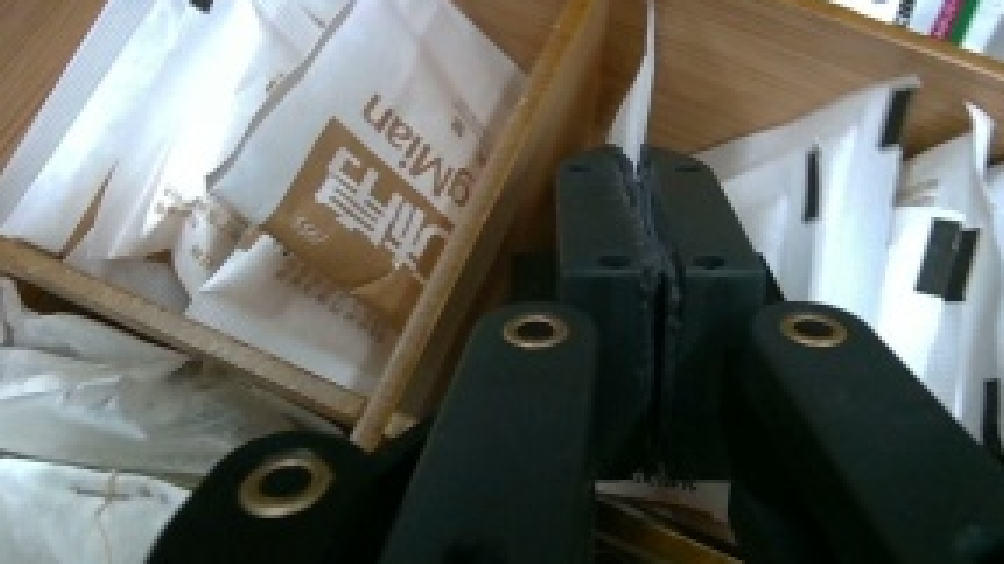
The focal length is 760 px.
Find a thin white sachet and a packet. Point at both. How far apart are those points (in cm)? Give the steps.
Thin white sachet: pixel (942, 278), depth ≈ 9.4 cm
Packet: pixel (348, 169), depth ≈ 10.6 cm
Difference in the image plane ≈ 7.8 cm
Depth difference = 10.6 - 9.4 = 1.2 cm
Distance = sqrt(difference in the image plane^2 + depth difference^2) = sqrt(7.8^2 + 1.2^2) = 7.9 cm
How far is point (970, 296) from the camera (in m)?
0.092
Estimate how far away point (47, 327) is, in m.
0.104
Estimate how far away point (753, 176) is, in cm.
11.8
